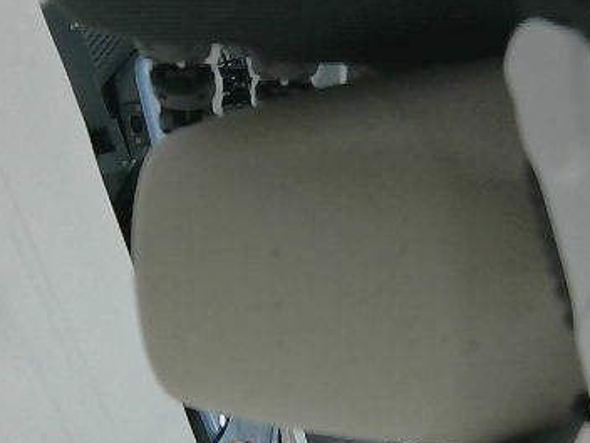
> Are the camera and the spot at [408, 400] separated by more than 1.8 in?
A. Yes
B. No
A.
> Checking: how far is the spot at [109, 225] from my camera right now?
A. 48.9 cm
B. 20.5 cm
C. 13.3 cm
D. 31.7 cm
A.
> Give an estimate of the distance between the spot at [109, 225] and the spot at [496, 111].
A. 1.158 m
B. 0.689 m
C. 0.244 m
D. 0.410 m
D.
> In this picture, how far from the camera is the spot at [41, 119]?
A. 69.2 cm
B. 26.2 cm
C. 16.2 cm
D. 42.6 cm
D.
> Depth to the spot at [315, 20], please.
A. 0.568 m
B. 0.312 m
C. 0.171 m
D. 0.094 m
D.
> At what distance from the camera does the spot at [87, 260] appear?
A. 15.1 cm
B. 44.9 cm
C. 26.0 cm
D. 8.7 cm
B.
